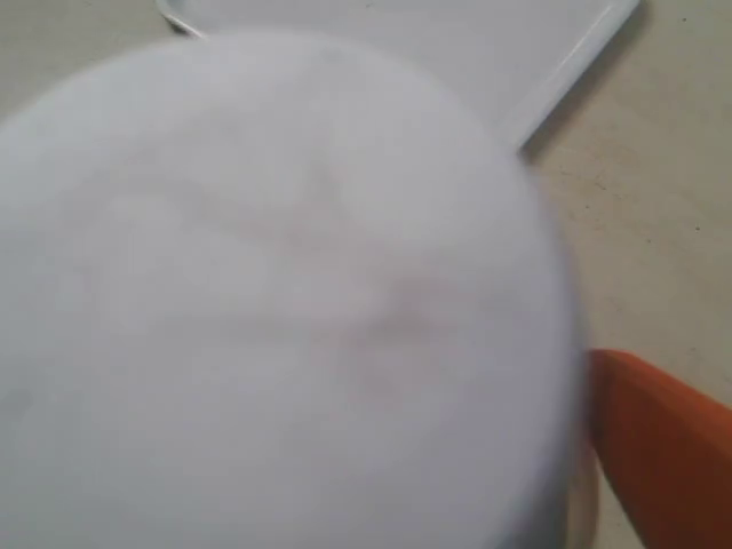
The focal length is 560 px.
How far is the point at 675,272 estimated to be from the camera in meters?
0.265

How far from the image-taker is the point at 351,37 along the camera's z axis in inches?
13.69

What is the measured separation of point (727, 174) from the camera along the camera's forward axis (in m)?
0.286

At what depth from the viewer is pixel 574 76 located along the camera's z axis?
1.035 ft

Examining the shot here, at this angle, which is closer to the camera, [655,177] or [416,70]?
[655,177]

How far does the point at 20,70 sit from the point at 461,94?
277 millimetres

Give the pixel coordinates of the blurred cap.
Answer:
(287, 297)

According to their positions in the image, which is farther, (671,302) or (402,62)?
(402,62)

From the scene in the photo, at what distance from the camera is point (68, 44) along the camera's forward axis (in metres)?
0.368

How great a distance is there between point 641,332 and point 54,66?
0.369 metres

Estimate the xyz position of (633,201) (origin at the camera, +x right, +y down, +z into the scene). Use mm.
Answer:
(134, -25, 283)

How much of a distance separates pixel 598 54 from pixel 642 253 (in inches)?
4.84

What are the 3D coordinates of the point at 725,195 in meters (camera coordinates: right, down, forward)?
(0.178, -0.028, 0.281)

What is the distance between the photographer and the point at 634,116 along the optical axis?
0.307 m

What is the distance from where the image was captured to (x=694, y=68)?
31.8cm

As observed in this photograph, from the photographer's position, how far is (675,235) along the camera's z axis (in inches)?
10.78

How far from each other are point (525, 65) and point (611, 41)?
0.054 m

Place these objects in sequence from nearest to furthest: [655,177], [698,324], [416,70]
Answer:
[698,324] < [655,177] < [416,70]
